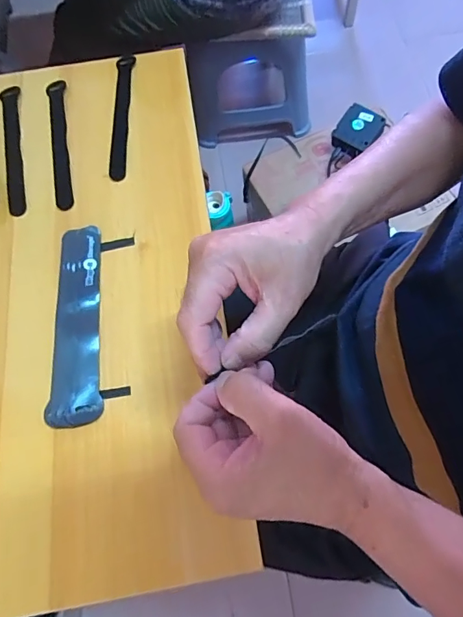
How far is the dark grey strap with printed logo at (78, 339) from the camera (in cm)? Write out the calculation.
Edges: (74, 229), (74, 428)
Physical size ≈ 19.6 cm
Apparent size = 428 - 229 = 199 px
Focal length ≈ 430 px
Distance from the camera = focal length × physical size / apparent size = 430 × 19.6 / 199 = 42.4 cm
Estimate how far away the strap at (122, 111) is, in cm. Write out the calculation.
Edges: (126, 57), (116, 182)
Physical size ≈ 15.4 cm
Apparent size = √((126 - 116)² + (182 - 57)²) = 125 px
Distance from the camera = focal length × physical size / apparent size = 430 × 15.4 / 125 = 53.0 cm
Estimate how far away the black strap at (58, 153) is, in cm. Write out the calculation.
Edges: (56, 81), (64, 211)
Physical size ≈ 15.7 cm
Apparent size = √((64 - 56)² + (211 - 81)²) = 130 px
Distance from the camera = focal length × physical size / apparent size = 430 × 15.7 / 130 = 51.9 cm
